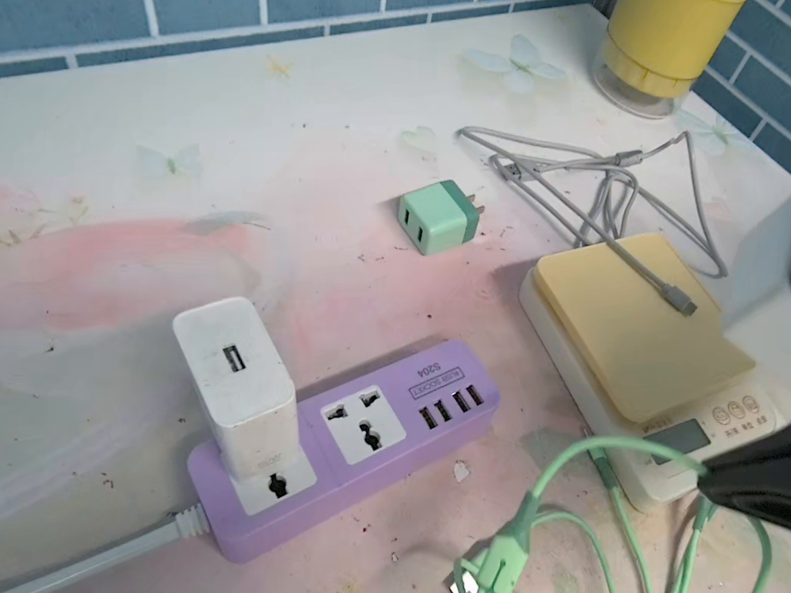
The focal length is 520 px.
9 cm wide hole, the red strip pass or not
I don't see any red strip in this image.
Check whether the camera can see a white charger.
Yep
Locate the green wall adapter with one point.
(438,216)
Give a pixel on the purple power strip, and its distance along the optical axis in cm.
(380,433), 26.3 cm
